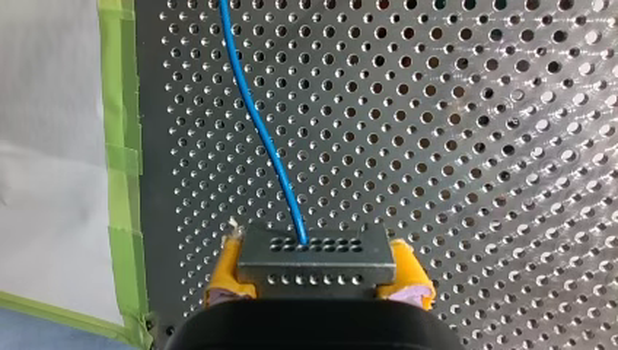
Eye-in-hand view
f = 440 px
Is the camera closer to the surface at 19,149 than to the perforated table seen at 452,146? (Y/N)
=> N
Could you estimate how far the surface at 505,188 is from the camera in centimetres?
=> 32.4
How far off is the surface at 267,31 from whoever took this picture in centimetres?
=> 35.0
